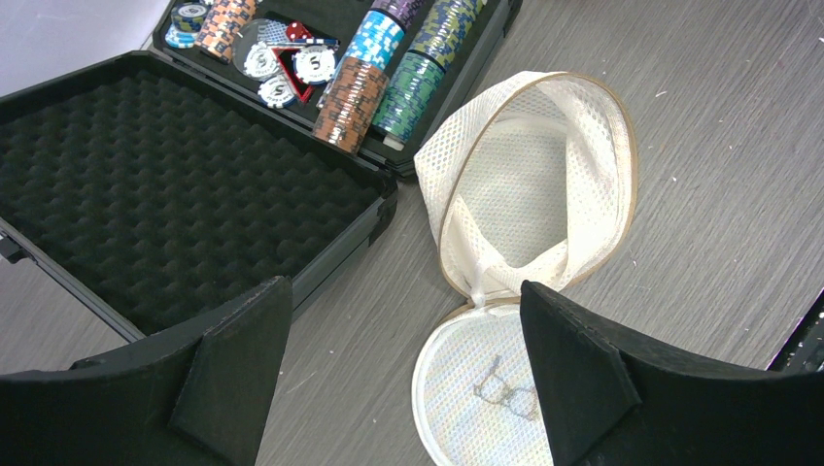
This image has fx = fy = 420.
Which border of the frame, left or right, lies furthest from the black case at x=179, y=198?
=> Right
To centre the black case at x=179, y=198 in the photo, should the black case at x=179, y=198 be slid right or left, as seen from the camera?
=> Right
